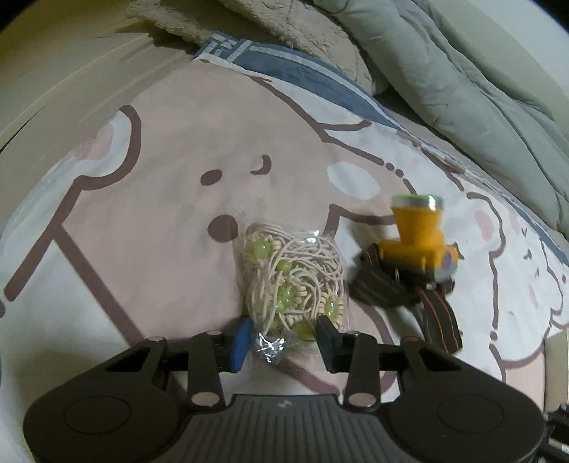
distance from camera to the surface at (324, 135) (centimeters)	29.7
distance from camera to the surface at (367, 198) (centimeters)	27.8
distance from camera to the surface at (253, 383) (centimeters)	16.0
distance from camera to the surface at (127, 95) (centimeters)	25.5
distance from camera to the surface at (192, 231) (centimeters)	18.9
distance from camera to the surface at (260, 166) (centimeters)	24.6
